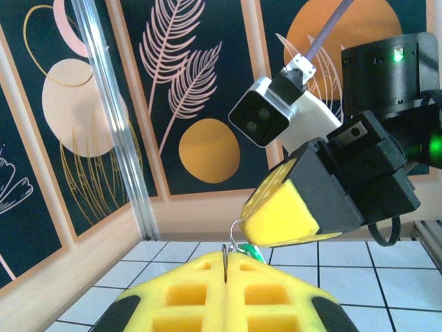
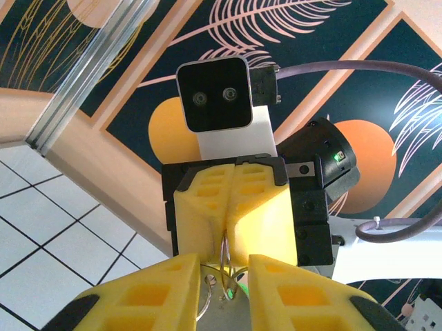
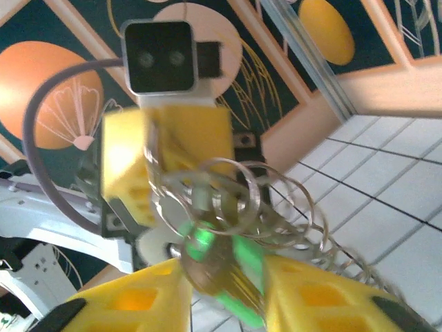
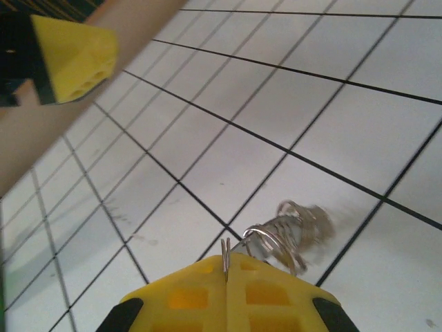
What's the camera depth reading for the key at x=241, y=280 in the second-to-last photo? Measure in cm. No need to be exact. Around 9 cm
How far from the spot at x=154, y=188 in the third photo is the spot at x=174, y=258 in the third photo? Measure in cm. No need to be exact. Around 2 cm
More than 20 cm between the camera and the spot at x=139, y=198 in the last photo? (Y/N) Y
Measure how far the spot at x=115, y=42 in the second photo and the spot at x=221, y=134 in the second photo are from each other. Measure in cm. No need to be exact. Around 53 cm
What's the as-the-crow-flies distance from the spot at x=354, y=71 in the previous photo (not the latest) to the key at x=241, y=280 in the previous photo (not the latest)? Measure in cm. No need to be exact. Around 70 cm
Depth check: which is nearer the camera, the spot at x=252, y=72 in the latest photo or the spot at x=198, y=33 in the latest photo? The spot at x=252, y=72 in the latest photo
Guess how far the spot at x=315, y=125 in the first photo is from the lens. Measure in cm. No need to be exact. Around 21 cm
